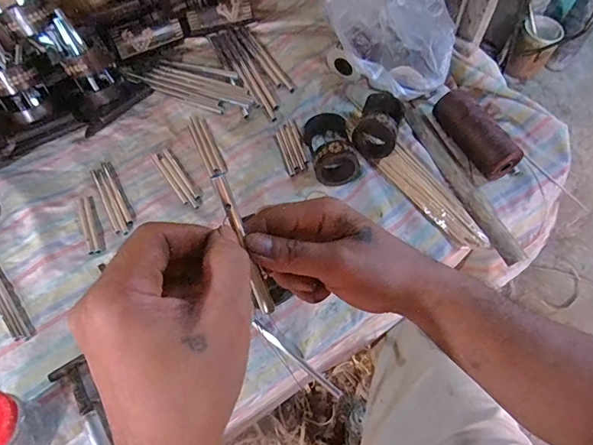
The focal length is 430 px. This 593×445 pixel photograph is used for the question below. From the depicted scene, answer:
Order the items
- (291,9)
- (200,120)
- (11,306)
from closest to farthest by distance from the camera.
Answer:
1. (11,306)
2. (200,120)
3. (291,9)

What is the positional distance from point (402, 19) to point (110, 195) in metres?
0.522

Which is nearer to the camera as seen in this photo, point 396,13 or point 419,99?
point 396,13

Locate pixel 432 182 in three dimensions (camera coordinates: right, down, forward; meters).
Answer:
(0.209, -0.062, 0.655)

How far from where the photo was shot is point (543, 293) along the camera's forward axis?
1.036 m

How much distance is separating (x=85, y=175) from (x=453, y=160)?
58.1 cm

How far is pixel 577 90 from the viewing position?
3.485ft

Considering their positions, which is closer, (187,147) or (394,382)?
(394,382)

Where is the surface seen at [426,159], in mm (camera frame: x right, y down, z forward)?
(208, -100, 680)

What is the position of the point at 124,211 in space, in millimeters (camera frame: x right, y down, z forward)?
(-255, -16, 638)

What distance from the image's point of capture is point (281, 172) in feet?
2.215

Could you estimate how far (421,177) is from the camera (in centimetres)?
65.8

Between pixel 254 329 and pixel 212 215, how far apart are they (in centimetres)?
18.7

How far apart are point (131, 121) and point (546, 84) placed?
38.20 inches

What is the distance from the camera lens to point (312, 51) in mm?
790

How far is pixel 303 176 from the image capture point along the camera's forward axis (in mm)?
673

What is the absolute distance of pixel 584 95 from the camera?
3.460 ft

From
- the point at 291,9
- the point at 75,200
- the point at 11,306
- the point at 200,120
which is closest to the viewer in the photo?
the point at 11,306

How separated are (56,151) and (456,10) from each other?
2.254ft

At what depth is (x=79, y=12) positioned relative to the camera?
0.791 m

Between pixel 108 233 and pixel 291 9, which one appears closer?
pixel 108 233

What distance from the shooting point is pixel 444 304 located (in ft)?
0.964

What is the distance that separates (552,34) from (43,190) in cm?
111.5
